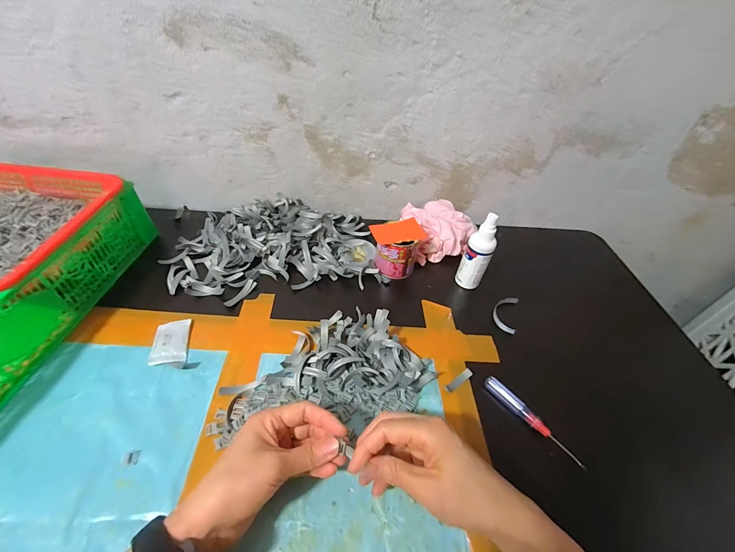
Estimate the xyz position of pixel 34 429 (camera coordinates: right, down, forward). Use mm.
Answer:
(-338, 155, 320)

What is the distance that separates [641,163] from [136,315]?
0.85 meters

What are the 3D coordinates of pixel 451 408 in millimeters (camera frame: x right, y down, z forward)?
(99, 156, 371)

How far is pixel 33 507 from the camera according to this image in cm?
27.6

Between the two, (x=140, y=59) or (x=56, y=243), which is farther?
(x=140, y=59)

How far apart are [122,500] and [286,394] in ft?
0.54

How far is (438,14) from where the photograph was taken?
0.42 metres

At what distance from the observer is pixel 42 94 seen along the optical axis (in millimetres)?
479

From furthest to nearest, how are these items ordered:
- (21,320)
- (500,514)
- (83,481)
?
(21,320)
(83,481)
(500,514)

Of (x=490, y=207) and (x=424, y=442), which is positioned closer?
(x=424, y=442)

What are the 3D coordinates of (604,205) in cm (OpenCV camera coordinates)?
(46.7, -13.9, 62.2)

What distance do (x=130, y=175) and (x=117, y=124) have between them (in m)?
0.09

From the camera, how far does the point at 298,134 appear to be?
0.52 meters

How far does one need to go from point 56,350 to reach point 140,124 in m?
0.36

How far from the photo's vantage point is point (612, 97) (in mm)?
493

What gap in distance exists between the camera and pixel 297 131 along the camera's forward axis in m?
0.52

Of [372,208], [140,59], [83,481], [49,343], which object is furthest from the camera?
[372,208]

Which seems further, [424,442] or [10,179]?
[10,179]

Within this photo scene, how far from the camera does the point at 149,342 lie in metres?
0.40

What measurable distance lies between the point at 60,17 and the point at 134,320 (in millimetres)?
409

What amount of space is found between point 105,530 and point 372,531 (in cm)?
23.0

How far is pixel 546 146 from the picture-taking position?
0.54 metres

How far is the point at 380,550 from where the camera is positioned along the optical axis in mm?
277
